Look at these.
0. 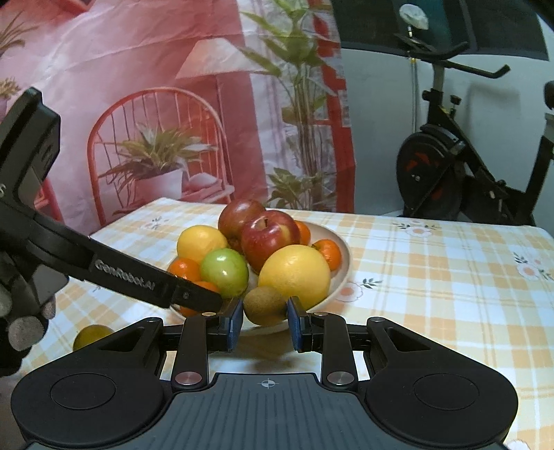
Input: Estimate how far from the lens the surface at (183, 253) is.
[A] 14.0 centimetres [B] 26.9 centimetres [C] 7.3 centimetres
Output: [B]
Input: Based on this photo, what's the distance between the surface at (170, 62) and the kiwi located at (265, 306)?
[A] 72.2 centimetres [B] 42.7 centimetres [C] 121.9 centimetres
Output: [A]
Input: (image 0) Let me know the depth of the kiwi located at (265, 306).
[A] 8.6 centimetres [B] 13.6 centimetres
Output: [B]
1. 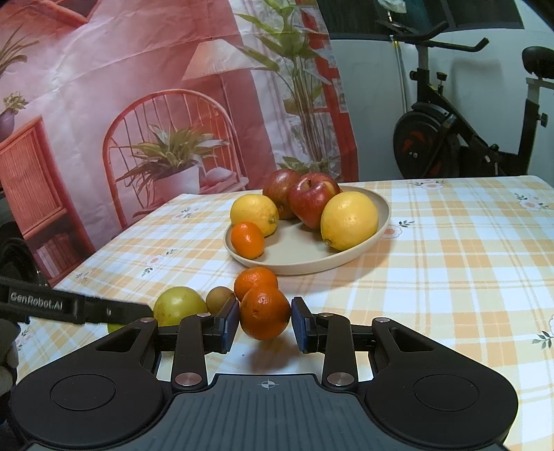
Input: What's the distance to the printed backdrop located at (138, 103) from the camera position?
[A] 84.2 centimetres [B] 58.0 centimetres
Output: [B]
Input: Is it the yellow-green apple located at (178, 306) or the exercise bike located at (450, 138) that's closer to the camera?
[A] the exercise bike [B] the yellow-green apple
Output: [B]
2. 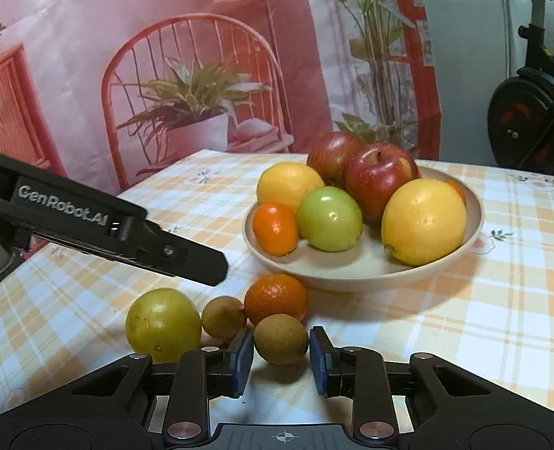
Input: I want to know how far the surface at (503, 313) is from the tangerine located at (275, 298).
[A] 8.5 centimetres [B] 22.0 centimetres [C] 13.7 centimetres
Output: [C]
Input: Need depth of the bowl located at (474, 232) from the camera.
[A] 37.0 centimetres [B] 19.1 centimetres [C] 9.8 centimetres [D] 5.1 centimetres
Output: [B]
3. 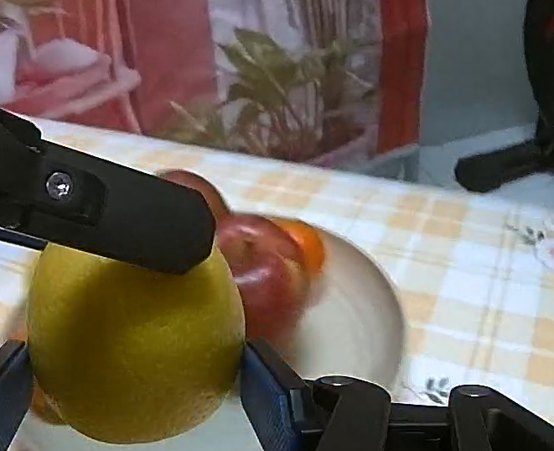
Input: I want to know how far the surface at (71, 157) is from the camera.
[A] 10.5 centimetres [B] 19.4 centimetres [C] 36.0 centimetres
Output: [A]
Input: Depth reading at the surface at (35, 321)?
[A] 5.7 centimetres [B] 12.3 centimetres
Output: [B]
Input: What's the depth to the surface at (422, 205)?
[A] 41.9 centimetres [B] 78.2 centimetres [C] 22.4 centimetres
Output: [A]
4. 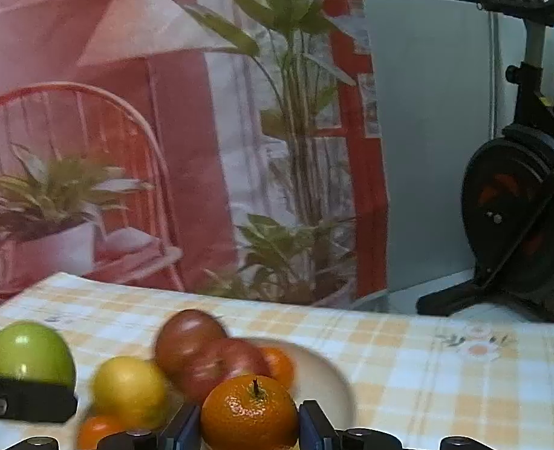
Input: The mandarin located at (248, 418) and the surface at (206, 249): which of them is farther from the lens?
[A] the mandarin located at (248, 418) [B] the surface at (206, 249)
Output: [B]
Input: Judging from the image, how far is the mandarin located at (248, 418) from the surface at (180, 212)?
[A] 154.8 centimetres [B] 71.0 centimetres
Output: [B]
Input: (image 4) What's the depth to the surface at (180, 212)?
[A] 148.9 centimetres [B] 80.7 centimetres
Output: [B]
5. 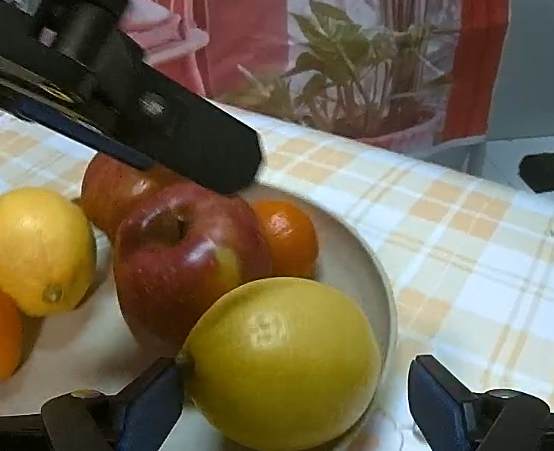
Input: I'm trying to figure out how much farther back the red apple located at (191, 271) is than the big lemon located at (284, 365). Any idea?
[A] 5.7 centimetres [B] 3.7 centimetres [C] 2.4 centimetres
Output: [A]
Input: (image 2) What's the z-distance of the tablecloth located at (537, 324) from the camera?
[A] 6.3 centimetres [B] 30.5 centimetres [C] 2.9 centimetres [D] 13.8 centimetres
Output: [D]
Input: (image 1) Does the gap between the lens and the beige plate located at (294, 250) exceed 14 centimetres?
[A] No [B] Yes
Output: [B]
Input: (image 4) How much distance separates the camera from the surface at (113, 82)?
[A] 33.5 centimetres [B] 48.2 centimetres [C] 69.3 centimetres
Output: [C]
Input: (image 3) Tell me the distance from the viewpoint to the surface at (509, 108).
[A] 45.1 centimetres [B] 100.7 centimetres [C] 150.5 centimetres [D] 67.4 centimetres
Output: [C]
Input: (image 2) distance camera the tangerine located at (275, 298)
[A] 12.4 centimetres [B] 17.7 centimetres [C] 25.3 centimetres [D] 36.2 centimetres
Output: [B]
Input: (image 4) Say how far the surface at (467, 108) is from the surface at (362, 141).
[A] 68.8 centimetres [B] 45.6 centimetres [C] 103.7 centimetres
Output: [A]
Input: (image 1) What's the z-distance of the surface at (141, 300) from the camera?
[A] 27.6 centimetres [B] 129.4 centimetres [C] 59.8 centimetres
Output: [A]
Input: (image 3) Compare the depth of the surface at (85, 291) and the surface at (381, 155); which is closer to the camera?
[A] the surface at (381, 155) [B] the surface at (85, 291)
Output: [B]
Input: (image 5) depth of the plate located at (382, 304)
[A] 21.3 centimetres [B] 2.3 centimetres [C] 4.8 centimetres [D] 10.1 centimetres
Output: [A]
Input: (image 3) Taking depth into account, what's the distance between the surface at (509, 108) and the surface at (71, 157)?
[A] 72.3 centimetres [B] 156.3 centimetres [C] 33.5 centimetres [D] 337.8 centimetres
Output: [B]
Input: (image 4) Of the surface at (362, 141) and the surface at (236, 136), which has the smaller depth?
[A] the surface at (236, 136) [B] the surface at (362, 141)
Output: [A]
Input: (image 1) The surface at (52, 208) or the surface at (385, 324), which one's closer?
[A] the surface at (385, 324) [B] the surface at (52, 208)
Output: [A]
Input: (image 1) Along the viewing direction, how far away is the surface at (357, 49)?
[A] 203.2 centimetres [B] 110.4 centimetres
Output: [B]
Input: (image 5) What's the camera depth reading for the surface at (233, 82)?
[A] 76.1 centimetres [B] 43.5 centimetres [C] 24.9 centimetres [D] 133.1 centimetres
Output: [A]
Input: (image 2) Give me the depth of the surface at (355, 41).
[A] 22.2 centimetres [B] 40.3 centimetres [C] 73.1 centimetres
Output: [C]
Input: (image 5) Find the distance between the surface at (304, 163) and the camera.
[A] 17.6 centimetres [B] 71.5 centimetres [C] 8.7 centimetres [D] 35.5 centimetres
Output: [D]
